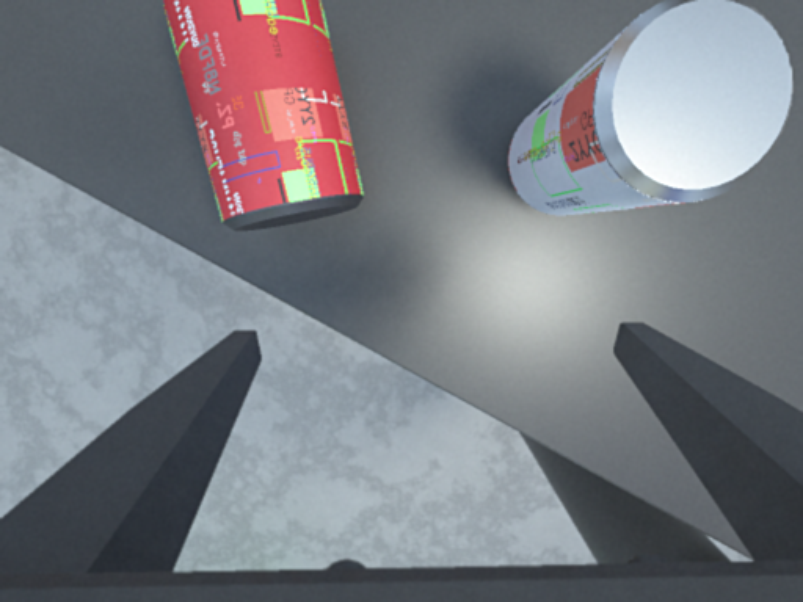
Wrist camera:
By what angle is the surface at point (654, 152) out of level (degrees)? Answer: approximately 0°
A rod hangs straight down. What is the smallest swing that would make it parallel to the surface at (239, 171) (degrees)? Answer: approximately 70°
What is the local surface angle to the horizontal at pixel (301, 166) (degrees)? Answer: approximately 24°
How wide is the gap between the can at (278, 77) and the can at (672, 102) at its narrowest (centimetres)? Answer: approximately 9 centimetres
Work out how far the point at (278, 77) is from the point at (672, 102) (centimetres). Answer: approximately 15 centimetres
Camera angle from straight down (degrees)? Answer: approximately 9°
